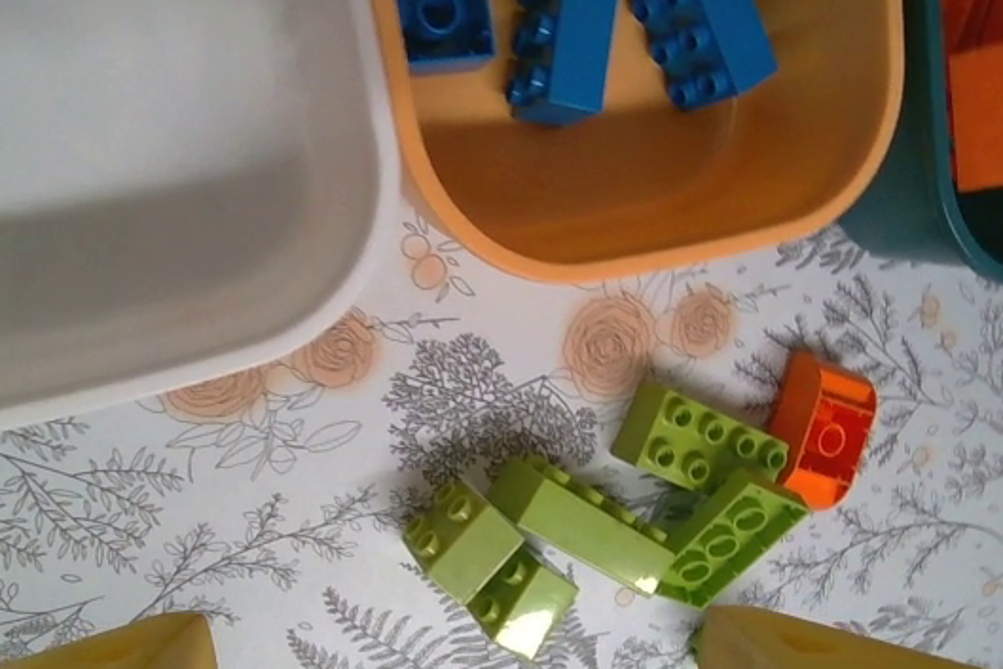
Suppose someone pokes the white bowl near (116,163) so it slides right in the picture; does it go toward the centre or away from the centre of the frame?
toward the centre
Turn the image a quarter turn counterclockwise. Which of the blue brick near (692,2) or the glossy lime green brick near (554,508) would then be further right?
the glossy lime green brick
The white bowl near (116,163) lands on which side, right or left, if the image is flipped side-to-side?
right
